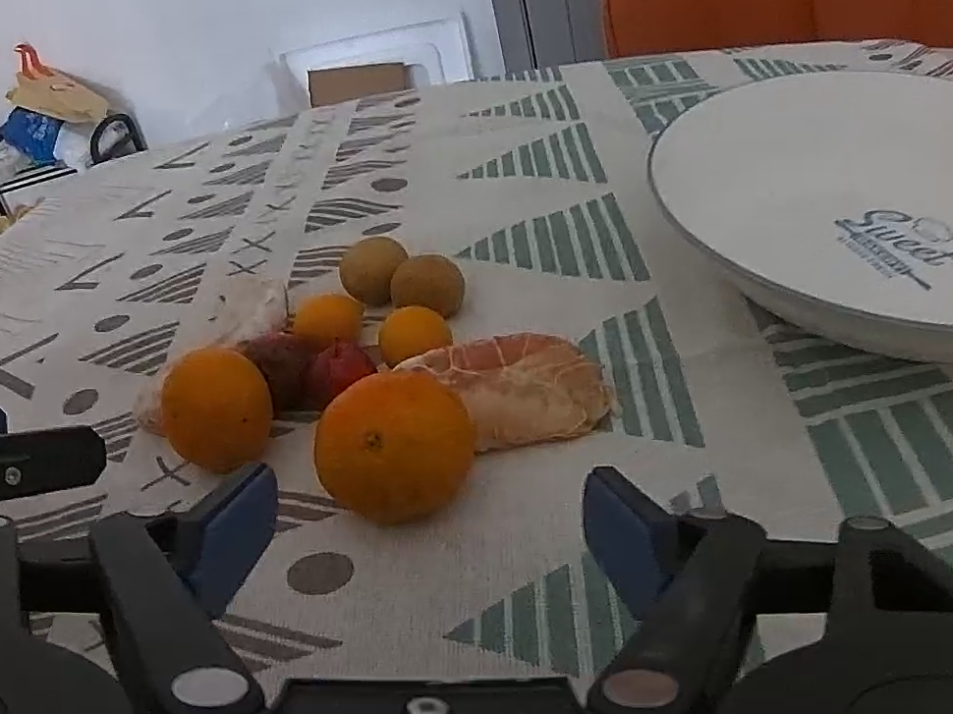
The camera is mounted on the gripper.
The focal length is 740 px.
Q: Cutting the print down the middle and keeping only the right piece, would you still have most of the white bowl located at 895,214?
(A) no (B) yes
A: (B) yes
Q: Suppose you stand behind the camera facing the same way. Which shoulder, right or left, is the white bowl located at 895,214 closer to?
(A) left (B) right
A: (B) right
